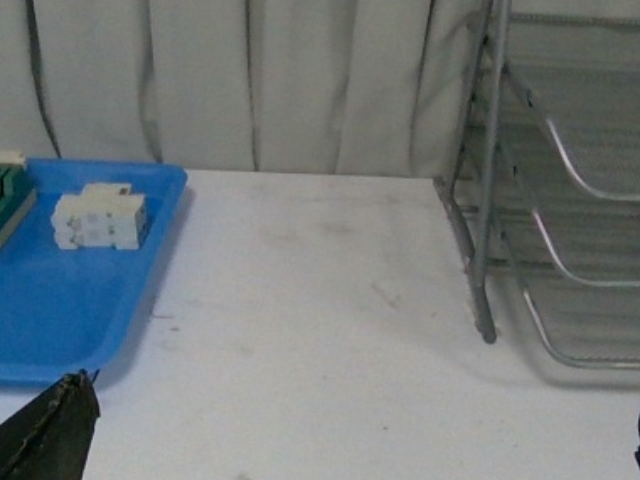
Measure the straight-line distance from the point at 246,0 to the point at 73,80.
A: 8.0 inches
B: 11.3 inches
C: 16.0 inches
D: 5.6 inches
A: 8.0 inches

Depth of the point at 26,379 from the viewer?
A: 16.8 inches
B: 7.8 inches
A: 16.8 inches

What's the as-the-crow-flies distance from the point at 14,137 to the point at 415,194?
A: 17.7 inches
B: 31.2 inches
A: 17.7 inches

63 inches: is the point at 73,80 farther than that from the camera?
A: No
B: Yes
A: No

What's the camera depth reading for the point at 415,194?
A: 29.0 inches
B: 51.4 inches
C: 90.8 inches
A: 29.0 inches

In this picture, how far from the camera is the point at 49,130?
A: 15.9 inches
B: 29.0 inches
B: 29.0 inches

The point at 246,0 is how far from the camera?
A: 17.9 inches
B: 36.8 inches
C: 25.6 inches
C: 25.6 inches

